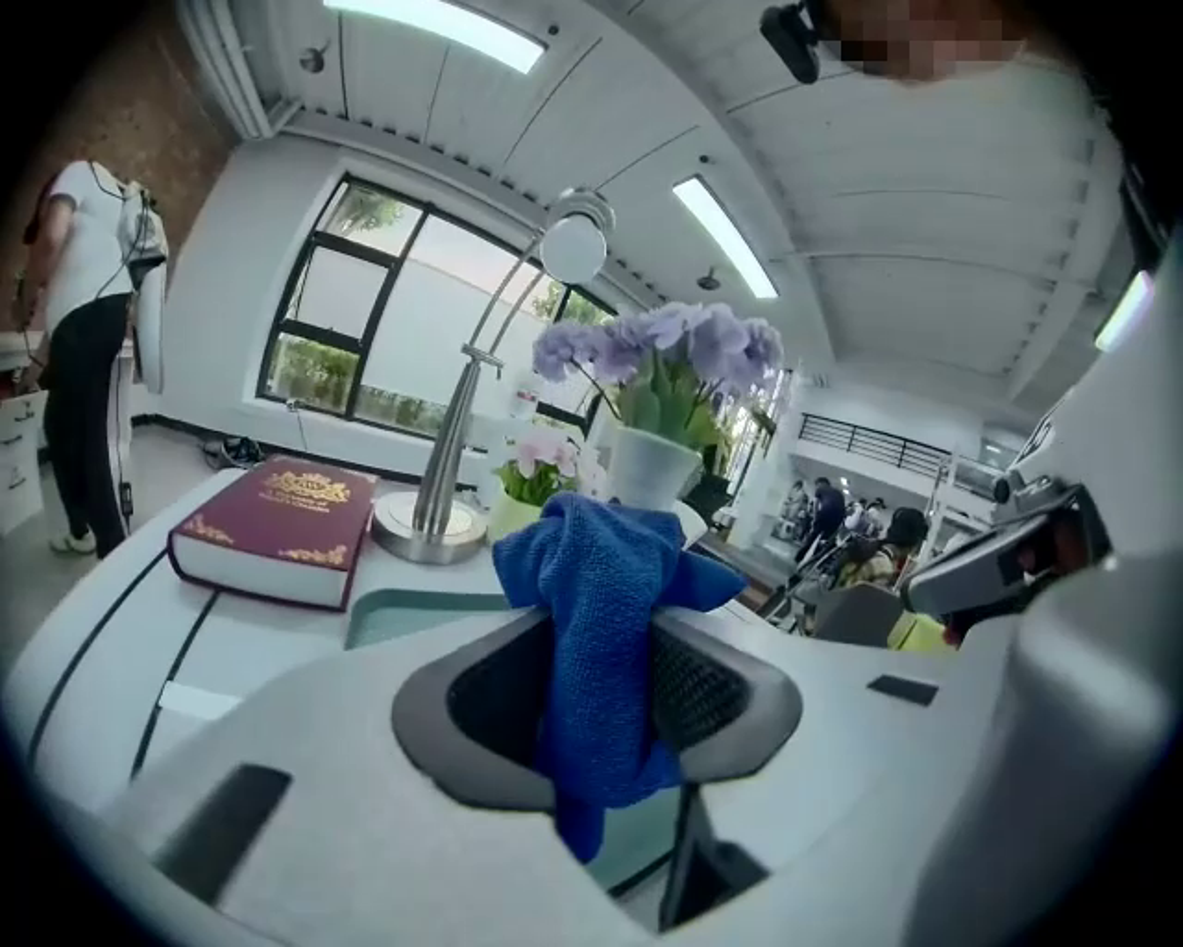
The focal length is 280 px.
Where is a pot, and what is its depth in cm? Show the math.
Position in the image: (653, 467)
Edges: (611, 461), (686, 481)
Size in pixels = √((686 - 611)² + (481 - 461)²) = 78 px
Physical size ≈ 4.8 cm
Distance from the camera = focal length × physical size / size in pixels = 280 × 4.8 / 78 = 17.2 cm
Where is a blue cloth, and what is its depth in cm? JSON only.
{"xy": [601, 629], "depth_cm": 8.1}
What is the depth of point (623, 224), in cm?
204.4
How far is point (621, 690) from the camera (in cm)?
8.0
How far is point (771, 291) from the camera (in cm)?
173.4
